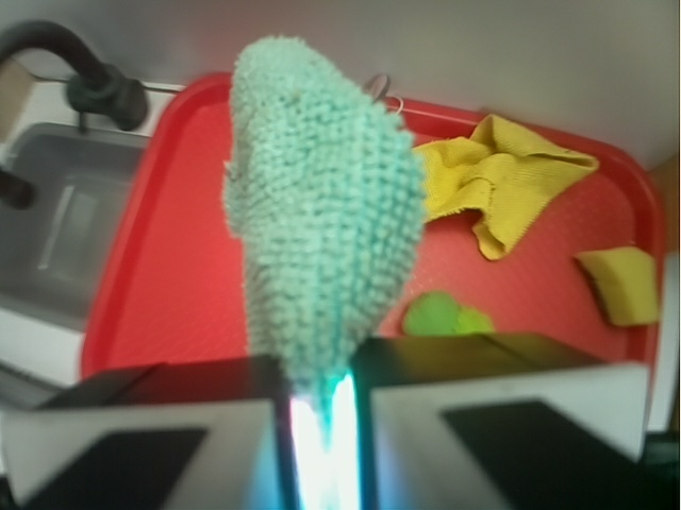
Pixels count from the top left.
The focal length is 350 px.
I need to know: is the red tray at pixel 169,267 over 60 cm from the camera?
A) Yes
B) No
B

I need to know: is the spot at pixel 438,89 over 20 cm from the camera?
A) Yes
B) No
A

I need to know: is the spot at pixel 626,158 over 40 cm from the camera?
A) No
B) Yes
A

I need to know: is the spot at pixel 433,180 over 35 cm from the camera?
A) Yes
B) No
B

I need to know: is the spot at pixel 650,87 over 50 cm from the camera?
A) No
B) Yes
A

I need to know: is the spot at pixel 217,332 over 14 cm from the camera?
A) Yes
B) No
A

